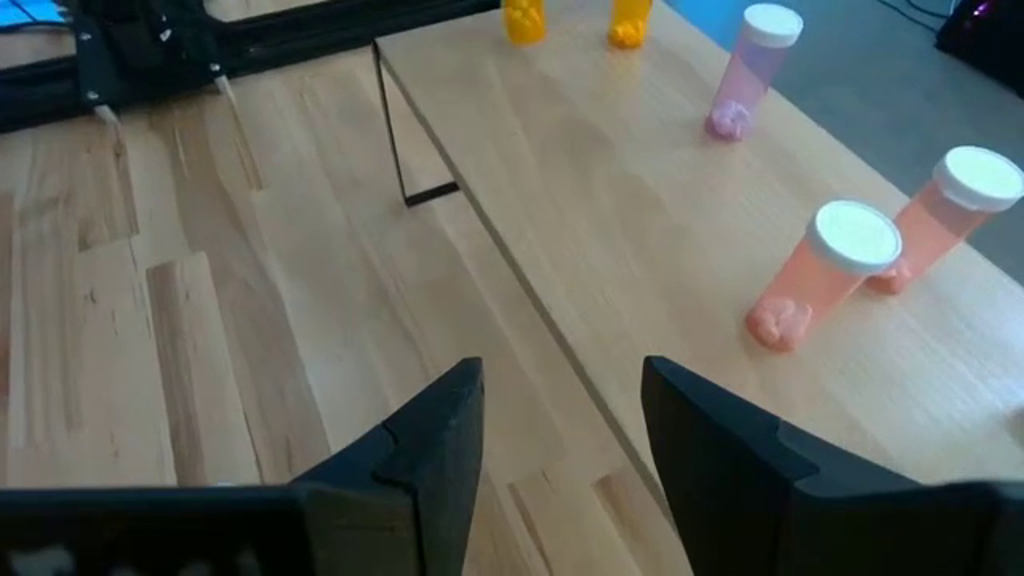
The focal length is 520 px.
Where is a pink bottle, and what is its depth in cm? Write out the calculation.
Pixel: (773, 24)
Opposite edges: (728, 64), (771, 79)
Size in the image = sqrt((771 - 728)^2 + (79 - 64)^2) = 46 px
Physical size ≈ 2.2 cm
Distance from the camera = focal length * physical size / size in the image = 520 * 2.2 / 46 = 24.9 cm
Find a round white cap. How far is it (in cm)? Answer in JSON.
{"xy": [980, 178], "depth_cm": 17.8}
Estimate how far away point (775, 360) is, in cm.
20.5
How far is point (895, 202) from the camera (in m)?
0.26
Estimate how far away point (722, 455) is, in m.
0.07
